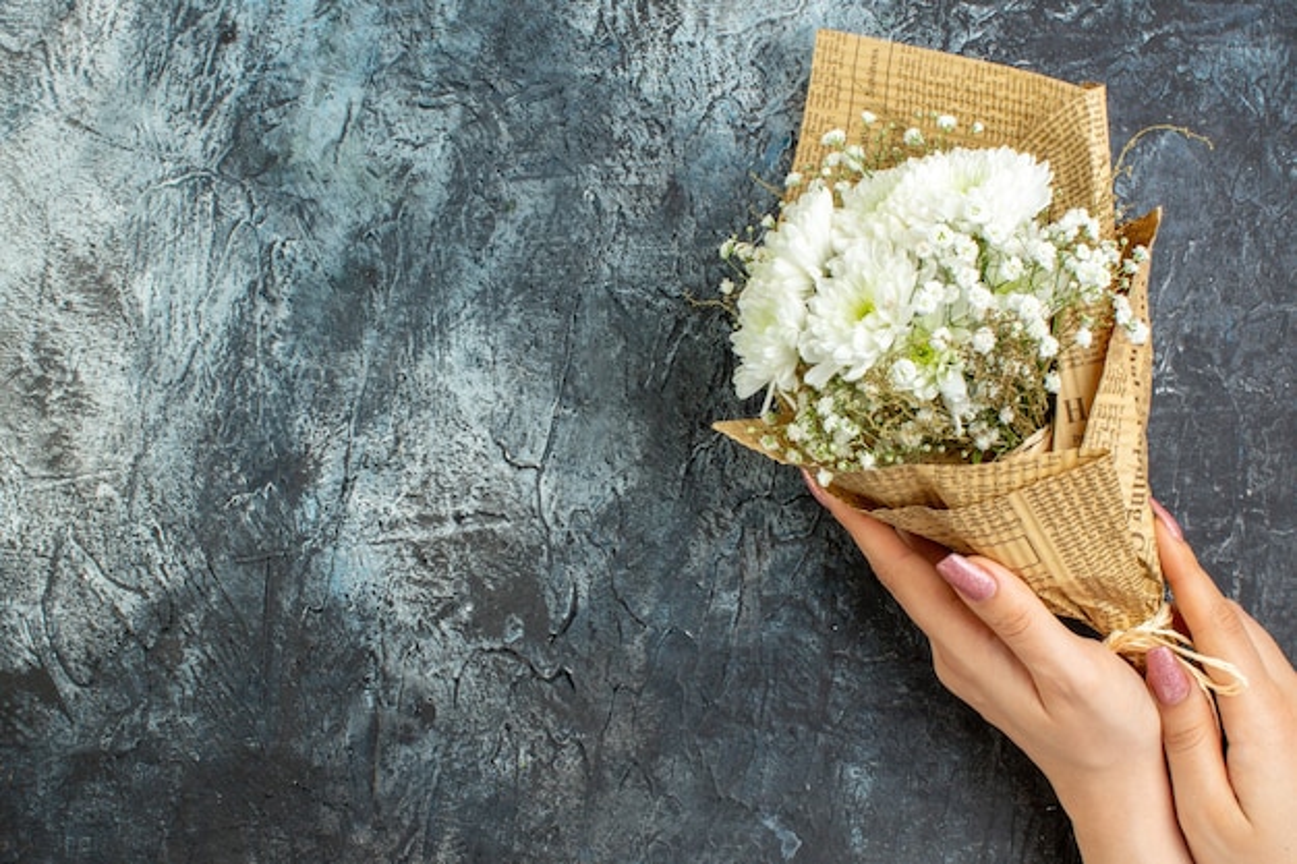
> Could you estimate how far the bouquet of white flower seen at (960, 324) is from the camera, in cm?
The camera is 48.1 centimetres from the bouquet of white flower seen at (960, 324).
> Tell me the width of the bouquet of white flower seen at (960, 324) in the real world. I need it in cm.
Looks like 14.0 centimetres.
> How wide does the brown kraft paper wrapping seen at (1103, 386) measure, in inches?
5.2 inches, roughly.
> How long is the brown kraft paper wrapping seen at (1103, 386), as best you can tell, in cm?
around 19.3 centimetres
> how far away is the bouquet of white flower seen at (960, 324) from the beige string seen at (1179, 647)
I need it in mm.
Around 147 millimetres.
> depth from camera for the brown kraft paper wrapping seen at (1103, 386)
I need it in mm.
It's about 497 millimetres away.
